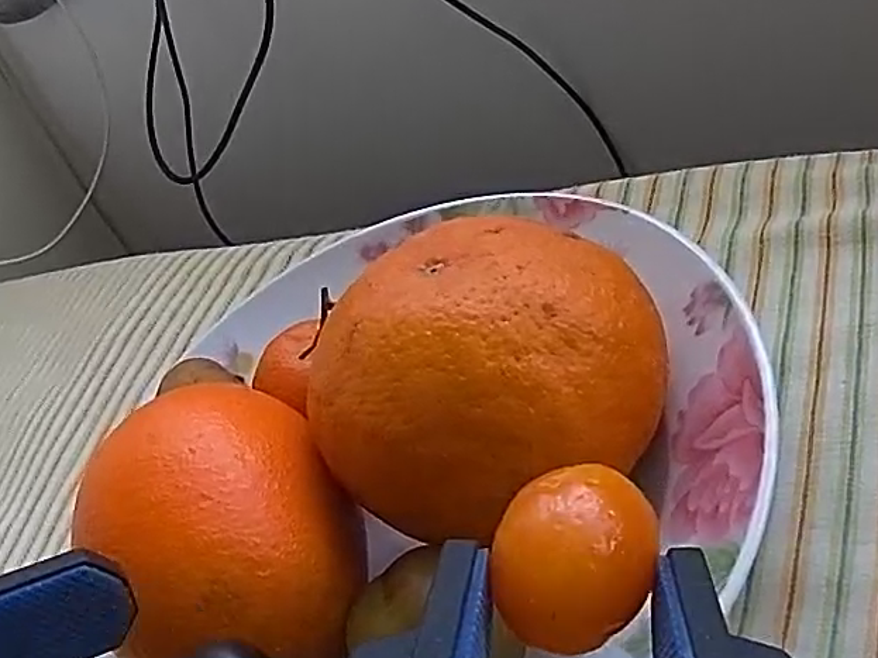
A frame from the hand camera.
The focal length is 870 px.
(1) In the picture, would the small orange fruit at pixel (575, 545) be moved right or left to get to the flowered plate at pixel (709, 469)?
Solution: right
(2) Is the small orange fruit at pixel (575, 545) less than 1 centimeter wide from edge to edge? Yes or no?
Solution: no
